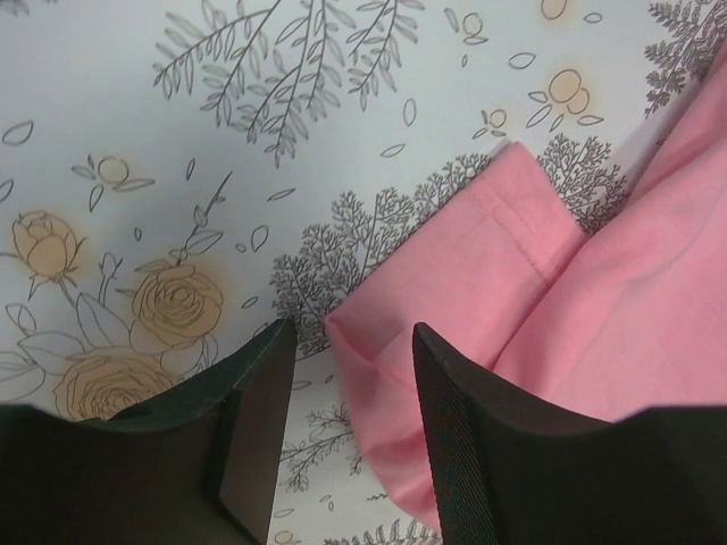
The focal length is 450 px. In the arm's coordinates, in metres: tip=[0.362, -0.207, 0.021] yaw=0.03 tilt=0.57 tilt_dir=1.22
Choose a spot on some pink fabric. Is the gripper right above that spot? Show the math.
Pink fabric: pixel (596, 324)
Going straight down, the gripper lands at: (347, 324)
Offset right in the picture ≈ 0.085 m
Offset up in the picture ≈ 0.000 m
Picture right, in the arm's axes = (cos(yaw), sin(yaw)) = (cos(0.03), sin(0.03)) = (1.000, 0.030)
Picture up, in the arm's axes = (-sin(yaw), cos(yaw)) = (-0.030, 1.000)
Move = offset right · picture right + offset up · picture up = 0.085 · (1.000, 0.030) + 0.000 · (-0.030, 1.000) = (0.085, 0.003) m
Target = tip + move = (0.362, -0.207) + (0.085, 0.003) = (0.447, -0.204) m
Distance to move = √(0.085² + 0.003²) = 0.085 m
Lined up (within 0.02 m)? 0.085 ≥ 0.02, so no
